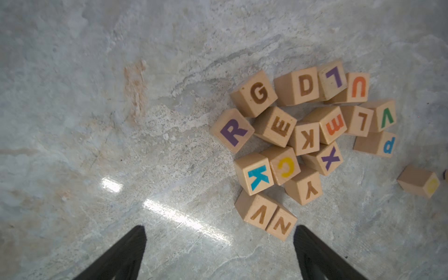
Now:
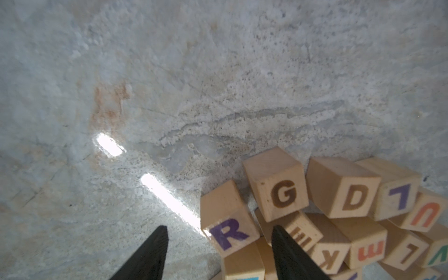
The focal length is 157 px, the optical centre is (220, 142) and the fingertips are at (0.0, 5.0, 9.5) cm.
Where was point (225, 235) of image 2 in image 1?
[231, 133]
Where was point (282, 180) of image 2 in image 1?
[255, 83]
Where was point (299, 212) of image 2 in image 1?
[274, 106]
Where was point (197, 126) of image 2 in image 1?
[192, 76]
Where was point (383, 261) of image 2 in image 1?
[348, 132]
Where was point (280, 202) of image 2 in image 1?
[258, 99]
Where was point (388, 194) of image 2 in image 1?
[326, 77]
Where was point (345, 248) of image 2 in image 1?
[316, 126]
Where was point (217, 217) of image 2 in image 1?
[223, 123]
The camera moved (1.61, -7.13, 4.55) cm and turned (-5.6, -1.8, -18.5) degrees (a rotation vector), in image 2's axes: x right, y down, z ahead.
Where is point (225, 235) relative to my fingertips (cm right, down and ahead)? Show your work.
Same point in image 1: (231, 133)
Lens distortion: small
With the camera's turn undone = (231, 133) rotated by (5.6, 1.8, 18.5) degrees = (241, 123)
Disparity in y = 123 - 235 = -112 px
Pixels from centre = 123 - 142 = -19 px
Depth = (focal length · move down - pixels from centre · move ahead) / disparity = (157 · (-7.13) - (-19) · 4.55) / (-112) = (-1119.41 - (-86.45)) / (-112) = -1032.96 / (-112) = 9.2 cm
Right of the camera ≈ 0.3 cm
Down from the camera ≈ 5.1 cm
From the fingertips = (right, down, depth) - fingertips = (0.3, 5.1, 9.2) - (0.0, 5.0, 9.5) = (0.3, 0.1, -0.3) cm
Is that point where the fingertips would close? yes
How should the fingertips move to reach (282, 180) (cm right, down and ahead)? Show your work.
Same point in image 1: (255, 83)
Lens distortion: small, but non-square pixels can throw off triangulation
Estimated depth ≈ 9.1 cm
Right of the camera = (x - centre x) · depth / focal length = (282 - 220) · 9.1 / 157 = 3.6 cm
Down from the camera = (y - centre y) · depth / focal length = (180 - 142) · 9.1 / 157 = 2.2 cm
From the fingertips = (right, down, depth) - fingertips = (3.6, 2.2, 9.1) - (0.0, 5.0, 9.5) = (3.6, -2.8, -0.4) cm
Is that point where the fingertips would close? no
